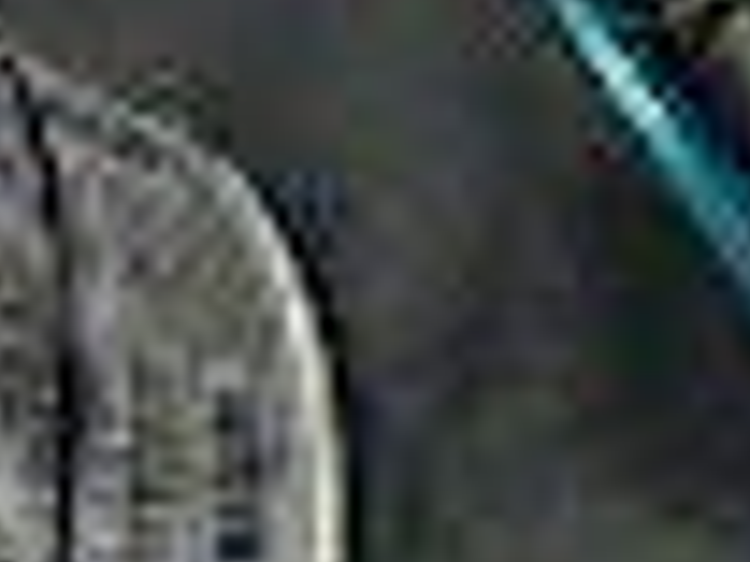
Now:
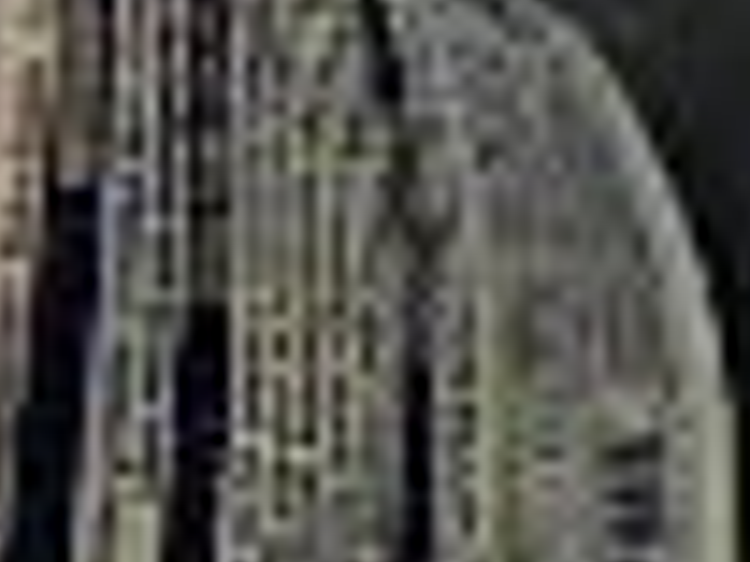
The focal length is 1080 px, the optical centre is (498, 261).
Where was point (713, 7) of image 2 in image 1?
[267, 156]
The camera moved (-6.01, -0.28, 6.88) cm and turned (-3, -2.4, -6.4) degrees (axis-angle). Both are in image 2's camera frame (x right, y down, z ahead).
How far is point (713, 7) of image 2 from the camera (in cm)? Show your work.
In image 1: (267, 156)
Lens distortion: small
Without the rotation = (267, 156) rotated by (3, 2.4, 6.4) degrees = (329, 77)
Shift in x = 329 − 713 = -384 px
Pixels from centre = 329 − 498 = -169 px
Depth = (focal length × move right − pixels from centre × move ahead) ÷ shift = (1080 × (-6.01) − (-169) × 6.88) ÷ (-384) = (-6490.8 − (-1162.72)) ÷ (-384) = -5328.08 ÷ (-384) = 13.9 cm
